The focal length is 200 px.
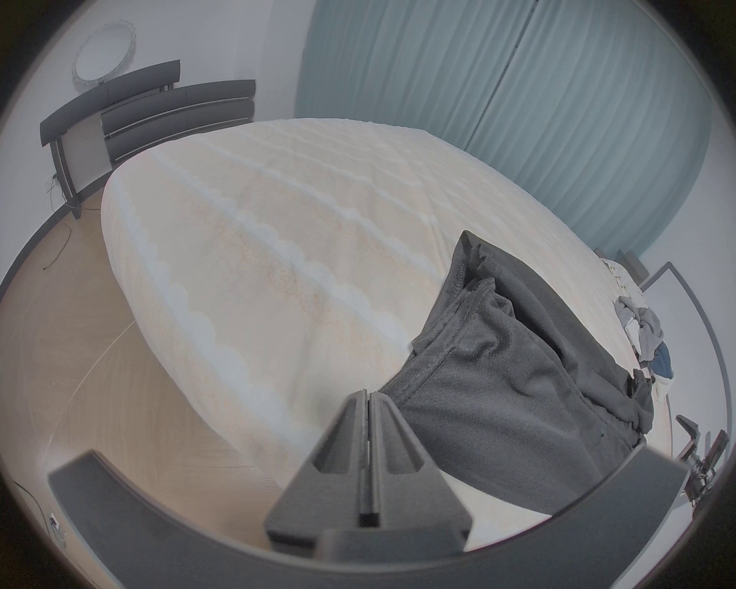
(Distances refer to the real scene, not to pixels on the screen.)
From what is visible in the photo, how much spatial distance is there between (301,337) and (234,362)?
1.46 inches

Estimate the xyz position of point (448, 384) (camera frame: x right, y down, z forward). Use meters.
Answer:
(0.046, 0.050, 0.100)

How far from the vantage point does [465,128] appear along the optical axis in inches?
40.70

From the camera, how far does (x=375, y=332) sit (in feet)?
0.374

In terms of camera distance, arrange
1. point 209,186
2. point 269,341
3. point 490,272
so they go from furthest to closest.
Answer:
point 209,186 → point 490,272 → point 269,341

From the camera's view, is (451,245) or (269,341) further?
(451,245)

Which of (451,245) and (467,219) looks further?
(467,219)

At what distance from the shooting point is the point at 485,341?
0.115m

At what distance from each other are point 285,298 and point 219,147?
30.2 cm

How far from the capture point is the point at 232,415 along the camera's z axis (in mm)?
74

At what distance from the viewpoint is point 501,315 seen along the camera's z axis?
118 millimetres

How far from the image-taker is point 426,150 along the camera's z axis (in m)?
0.517

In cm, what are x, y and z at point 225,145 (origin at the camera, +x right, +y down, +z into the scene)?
(-21.6, -22.9, 22.0)

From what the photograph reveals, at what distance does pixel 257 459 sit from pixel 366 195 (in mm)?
238

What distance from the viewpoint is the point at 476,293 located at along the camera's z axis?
131 millimetres

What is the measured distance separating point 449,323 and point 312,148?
325 mm

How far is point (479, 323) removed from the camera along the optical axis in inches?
4.75

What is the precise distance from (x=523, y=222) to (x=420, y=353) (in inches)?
18.32

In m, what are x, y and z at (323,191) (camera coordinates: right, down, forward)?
(-0.044, -0.106, 0.189)

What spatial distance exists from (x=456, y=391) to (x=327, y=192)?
0.669 feet

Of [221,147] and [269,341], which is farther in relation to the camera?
[221,147]

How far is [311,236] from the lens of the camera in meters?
0.144

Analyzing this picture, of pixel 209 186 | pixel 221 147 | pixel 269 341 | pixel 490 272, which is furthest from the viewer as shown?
pixel 221 147
